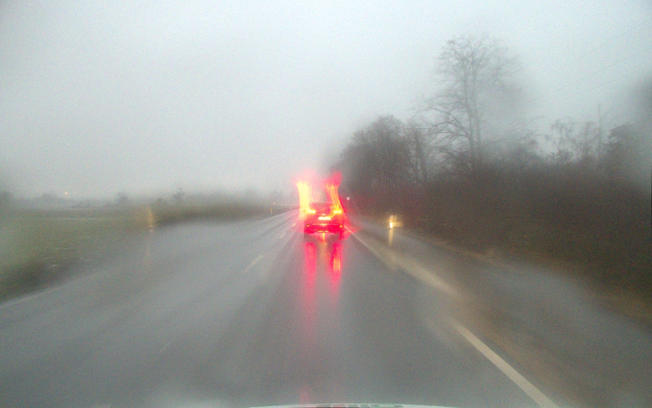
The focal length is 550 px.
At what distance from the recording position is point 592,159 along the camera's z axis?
48.0 ft

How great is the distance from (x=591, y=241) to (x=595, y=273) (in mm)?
1249

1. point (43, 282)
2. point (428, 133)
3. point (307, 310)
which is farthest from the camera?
point (428, 133)

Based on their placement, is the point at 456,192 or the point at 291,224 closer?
the point at 291,224

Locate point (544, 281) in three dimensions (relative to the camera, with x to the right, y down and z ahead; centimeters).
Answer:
(488, 176, 1252)

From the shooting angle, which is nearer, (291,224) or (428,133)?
(291,224)

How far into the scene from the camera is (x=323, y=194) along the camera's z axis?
74.2 ft

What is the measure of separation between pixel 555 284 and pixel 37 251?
28741mm

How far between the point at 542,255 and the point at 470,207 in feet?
25.6

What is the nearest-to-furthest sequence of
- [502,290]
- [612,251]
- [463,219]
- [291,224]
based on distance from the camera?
[502,290]
[612,251]
[291,224]
[463,219]

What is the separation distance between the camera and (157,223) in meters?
19.5

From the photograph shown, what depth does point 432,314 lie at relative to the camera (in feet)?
25.6

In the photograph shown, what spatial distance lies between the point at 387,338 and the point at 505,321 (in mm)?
2388

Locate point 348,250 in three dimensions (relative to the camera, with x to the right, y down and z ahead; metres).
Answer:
(0.71, 1.95, 22.59)

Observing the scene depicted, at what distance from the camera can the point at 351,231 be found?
2254 centimetres

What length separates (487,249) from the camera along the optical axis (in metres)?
20.3

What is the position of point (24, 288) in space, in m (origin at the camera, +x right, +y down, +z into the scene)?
(-6.15, 1.67, 11.01)

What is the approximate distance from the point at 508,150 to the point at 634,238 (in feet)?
71.9

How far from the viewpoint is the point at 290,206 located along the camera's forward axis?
22470 millimetres

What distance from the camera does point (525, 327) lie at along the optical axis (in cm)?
759

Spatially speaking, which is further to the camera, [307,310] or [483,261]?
[483,261]

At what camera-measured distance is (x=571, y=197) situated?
1416 centimetres

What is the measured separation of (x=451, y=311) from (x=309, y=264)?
14857 millimetres
